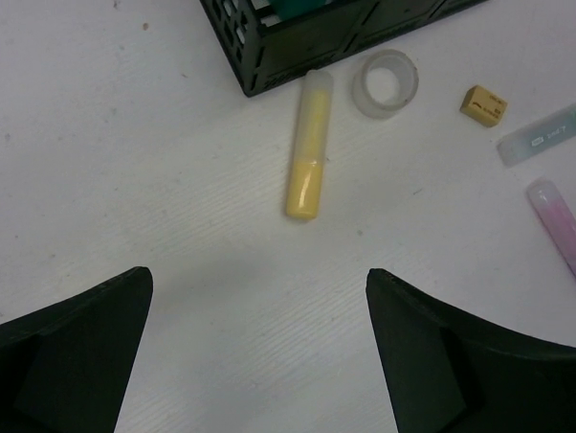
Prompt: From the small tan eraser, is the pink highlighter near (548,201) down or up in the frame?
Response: down

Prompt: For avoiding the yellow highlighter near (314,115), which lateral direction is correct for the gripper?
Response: left

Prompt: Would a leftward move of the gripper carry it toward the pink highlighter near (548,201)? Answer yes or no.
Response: no

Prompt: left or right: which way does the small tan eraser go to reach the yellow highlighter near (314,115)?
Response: left

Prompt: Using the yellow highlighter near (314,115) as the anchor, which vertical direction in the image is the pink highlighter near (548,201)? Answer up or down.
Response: down

